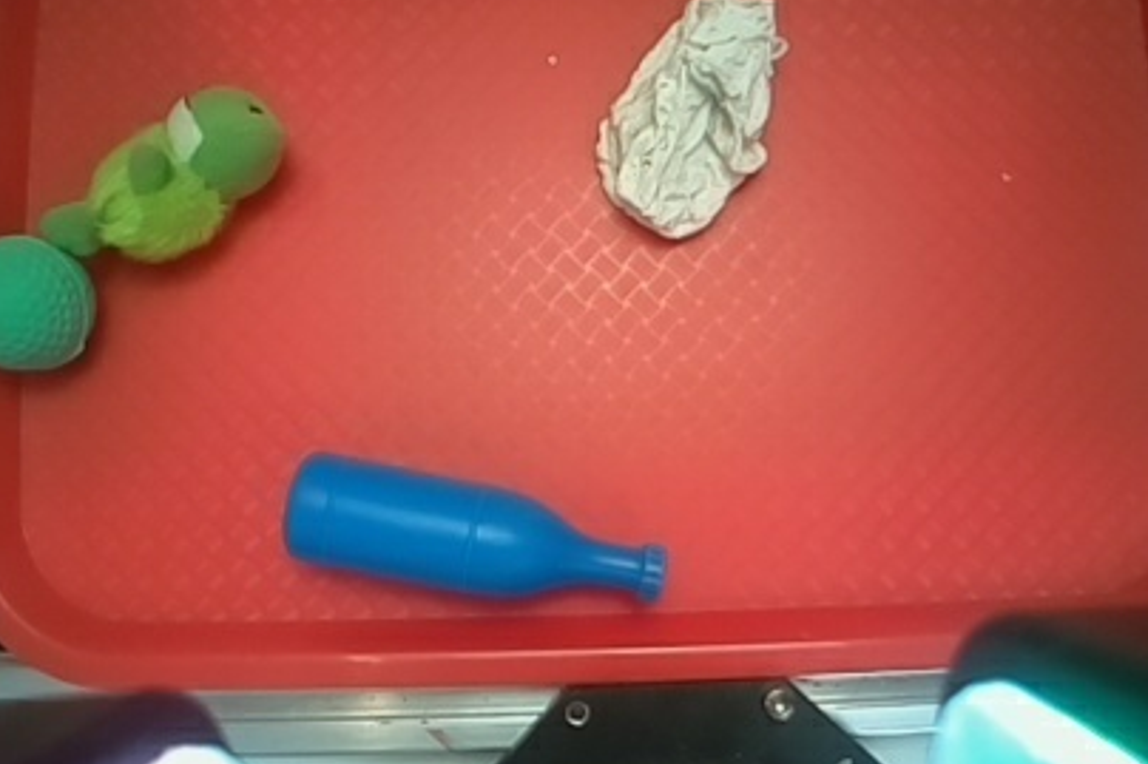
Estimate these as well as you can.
What's the actual width across the white paper?

2.1 inches

Give me a length estimate for the white paper.

3.2 inches

What's the depth to the tray?

12.0 inches

